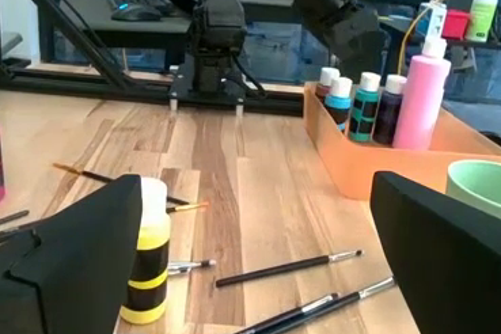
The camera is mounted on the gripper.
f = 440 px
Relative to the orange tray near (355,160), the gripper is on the left.
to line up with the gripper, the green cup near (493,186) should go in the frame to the left.
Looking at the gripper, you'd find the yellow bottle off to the left in this shot.
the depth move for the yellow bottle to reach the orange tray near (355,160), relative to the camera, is farther
